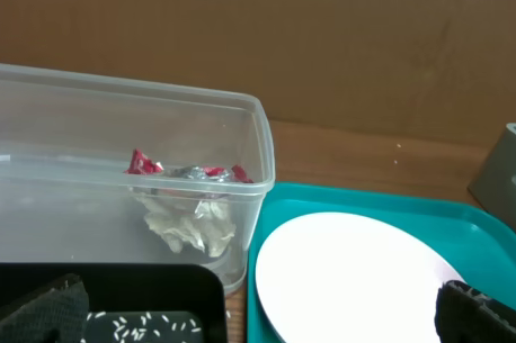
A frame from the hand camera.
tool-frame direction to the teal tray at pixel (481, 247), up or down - down
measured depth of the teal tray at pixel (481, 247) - 41 cm
